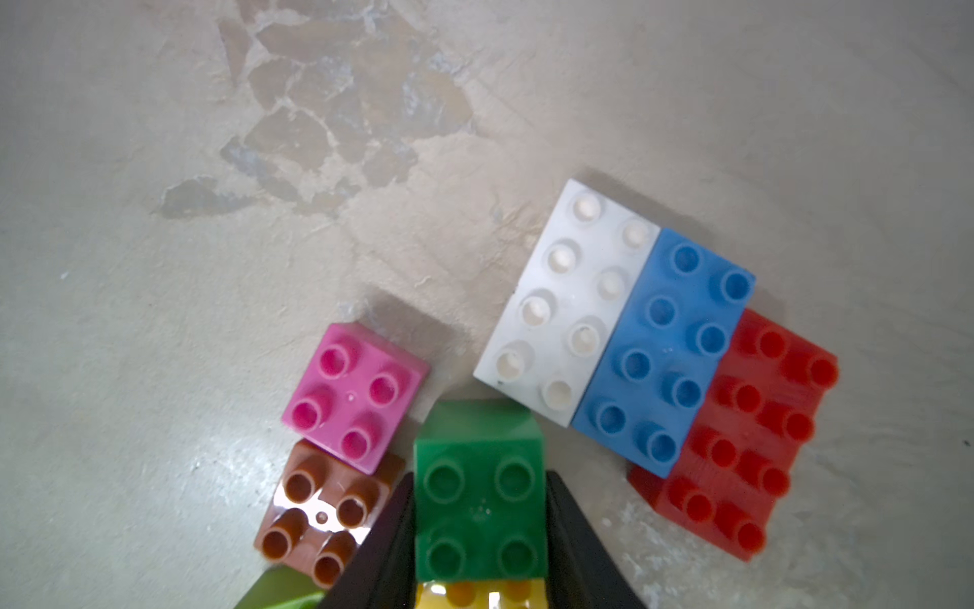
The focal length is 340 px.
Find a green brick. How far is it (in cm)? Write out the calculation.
Position in the image: (482, 538)
Edge pixels: (415, 492), (544, 488)
Size in the image = sqrt((544 - 415)^2 + (492 - 488)^2) = 129 px
True size ≈ 3.2 cm
Depth = focal length * true size / size in the image = 340 * 3.2 / 129 = 8.4 cm
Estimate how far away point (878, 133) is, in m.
0.12
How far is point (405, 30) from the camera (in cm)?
12.7
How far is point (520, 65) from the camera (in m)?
0.13
